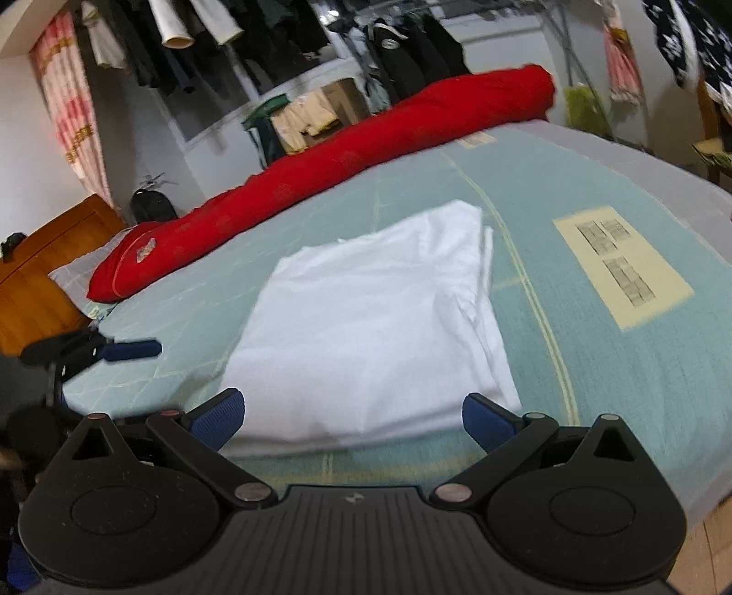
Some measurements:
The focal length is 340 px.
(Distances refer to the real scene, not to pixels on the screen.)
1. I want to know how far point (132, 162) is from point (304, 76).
1325 mm
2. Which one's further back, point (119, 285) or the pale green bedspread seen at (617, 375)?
point (119, 285)
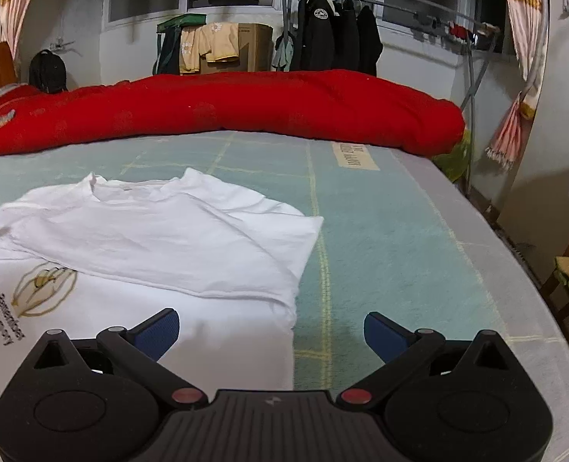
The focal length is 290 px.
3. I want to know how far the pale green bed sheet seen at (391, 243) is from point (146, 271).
255 mm
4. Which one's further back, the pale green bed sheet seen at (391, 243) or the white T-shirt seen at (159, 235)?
the pale green bed sheet
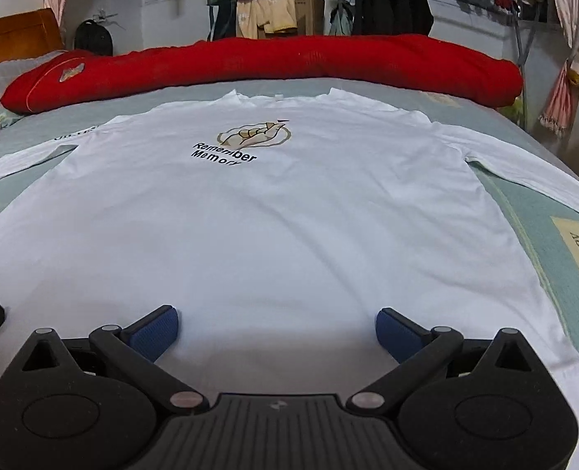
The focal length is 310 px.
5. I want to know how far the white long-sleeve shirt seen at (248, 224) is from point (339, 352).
100 mm
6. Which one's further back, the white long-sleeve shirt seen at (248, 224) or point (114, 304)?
the white long-sleeve shirt seen at (248, 224)
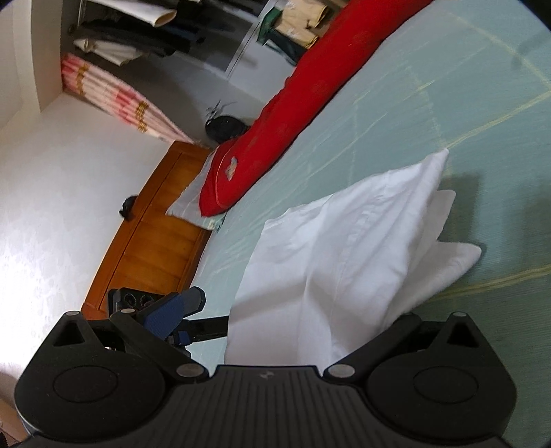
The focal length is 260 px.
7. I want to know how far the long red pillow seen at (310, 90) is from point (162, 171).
1219 mm
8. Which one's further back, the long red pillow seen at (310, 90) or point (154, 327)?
the long red pillow seen at (310, 90)
